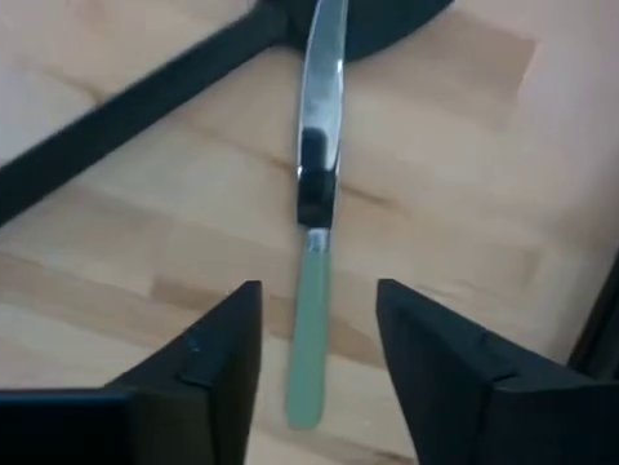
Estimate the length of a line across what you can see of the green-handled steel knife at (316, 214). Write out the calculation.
Actual size ≈ 1.7 cm
Edge pixels: (297, 213), (333, 215)
Size in pixels = √((333 - 297)² + (215 - 213)²) = 36 px
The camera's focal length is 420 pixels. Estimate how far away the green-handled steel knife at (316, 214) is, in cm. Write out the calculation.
Distance from the camera = focal length × actual size / size in pixels = 420 × 1.7 / 36 = 19.8 cm
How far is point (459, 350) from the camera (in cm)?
6.9
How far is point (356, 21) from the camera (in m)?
0.183
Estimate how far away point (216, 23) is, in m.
0.189
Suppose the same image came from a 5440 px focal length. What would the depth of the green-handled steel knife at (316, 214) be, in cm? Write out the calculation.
Distance from the camera = focal length × actual size / size in pixels = 5440 × 1.7 / 36 = 256.9 cm
